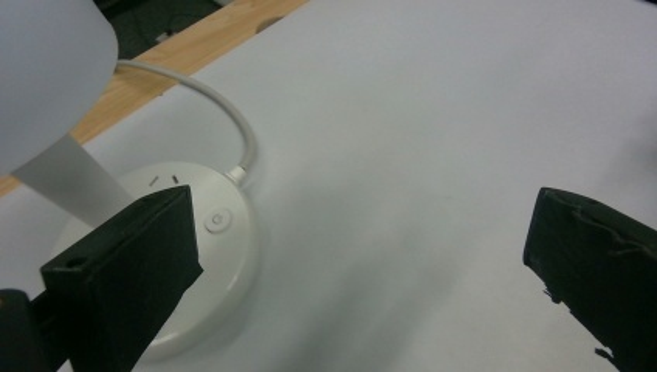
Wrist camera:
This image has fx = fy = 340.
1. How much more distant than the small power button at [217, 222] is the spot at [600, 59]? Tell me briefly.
0.111 metres.
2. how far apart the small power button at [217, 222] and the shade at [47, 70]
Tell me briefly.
Looks like 0.126 metres.
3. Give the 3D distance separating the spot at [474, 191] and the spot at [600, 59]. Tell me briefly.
Best guess: 0.203 metres.
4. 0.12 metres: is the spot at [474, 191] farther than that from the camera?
yes
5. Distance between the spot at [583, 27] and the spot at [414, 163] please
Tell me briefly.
About 0.252 metres apart.
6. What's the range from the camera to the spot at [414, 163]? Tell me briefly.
The camera is 0.250 metres from the spot at [414, 163].
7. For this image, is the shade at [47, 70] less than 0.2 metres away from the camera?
yes
